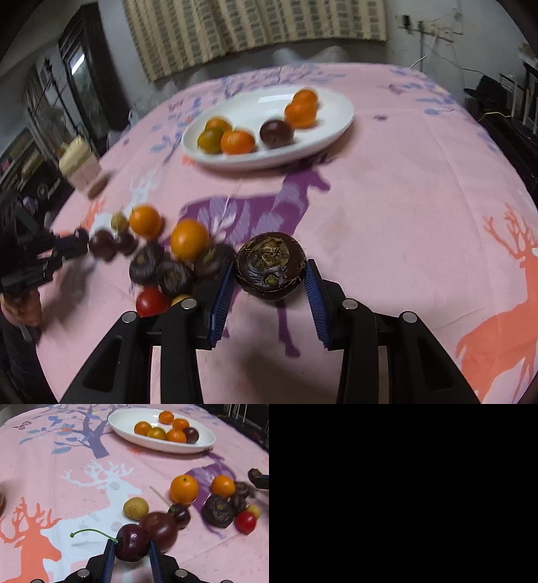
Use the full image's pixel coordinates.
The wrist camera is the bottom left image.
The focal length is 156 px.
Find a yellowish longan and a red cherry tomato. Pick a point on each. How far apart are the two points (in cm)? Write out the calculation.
Yellowish longan: pixel (135, 508), depth ≈ 16.5 cm
Red cherry tomato: pixel (245, 522), depth ≈ 16.0 cm
Gap in the image plane ≈ 14.3 cm
Depth gap = 16.5 - 16.0 = 0.5 cm
Straight-line distance = √(gap in the image plane² + depth gap²) = √(14.3² + 0.5²) = 14.3 cm
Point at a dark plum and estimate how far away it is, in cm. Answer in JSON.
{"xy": [191, 435], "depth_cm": 28.7}
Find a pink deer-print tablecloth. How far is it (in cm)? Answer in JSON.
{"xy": [32, 481], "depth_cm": 20.4}
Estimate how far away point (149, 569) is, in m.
0.139
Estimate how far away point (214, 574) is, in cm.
13.5
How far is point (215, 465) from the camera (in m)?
0.271
